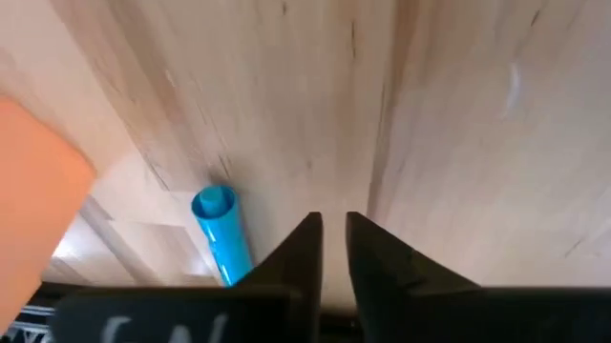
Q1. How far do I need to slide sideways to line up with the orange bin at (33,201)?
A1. Left 11.4cm.

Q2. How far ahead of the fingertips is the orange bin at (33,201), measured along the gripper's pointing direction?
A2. ~0.9cm.

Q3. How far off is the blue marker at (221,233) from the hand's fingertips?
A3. ~5.2cm.

